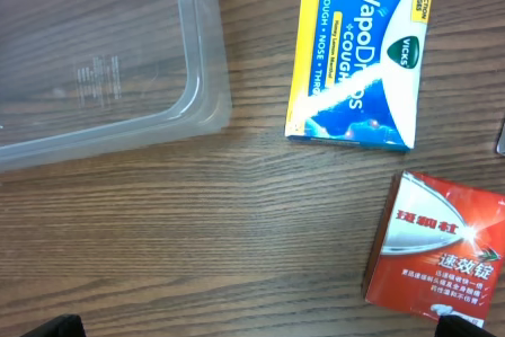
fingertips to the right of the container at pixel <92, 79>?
yes
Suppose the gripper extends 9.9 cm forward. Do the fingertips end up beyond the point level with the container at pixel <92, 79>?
no
